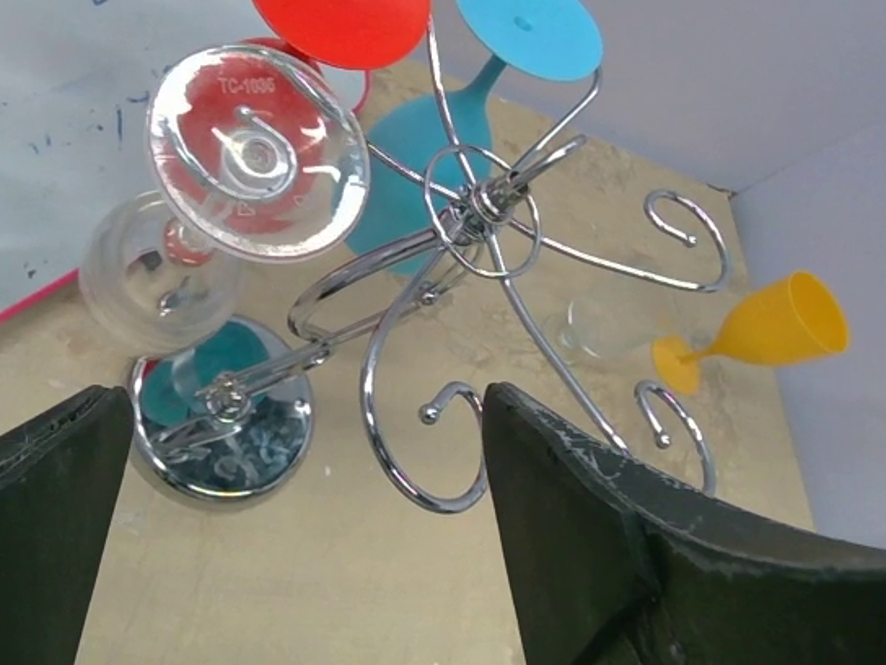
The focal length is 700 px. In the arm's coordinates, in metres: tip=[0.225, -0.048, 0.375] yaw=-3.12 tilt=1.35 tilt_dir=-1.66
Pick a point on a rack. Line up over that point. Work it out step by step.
Rack: pixel (479, 214)
Spot straight below the gripper: (65, 567)
Error right in the image ≈ 0.085 m
Error up in the image ≈ 0.096 m
Image right, in the arm's axes = (cos(yaw), sin(yaw)) = (cos(-3.12), sin(-3.12)) = (-1.000, -0.022)
Image up, in the arm's axes = (-sin(yaw), cos(yaw)) = (0.022, -1.000)
Move = error right · image right + error up · image up = 0.085 · (-1.000, -0.022) + 0.096 · (0.022, -1.000) = (-0.083, -0.098) m
Goal = tip + move = (0.225, -0.048) + (-0.083, -0.098) = (0.142, -0.146) m
Length of the move = √((-0.083)² + (-0.098)²) = 0.128 m
Lined up to begin with (within 0.02 m)? 0.128 ≥ 0.02, so no
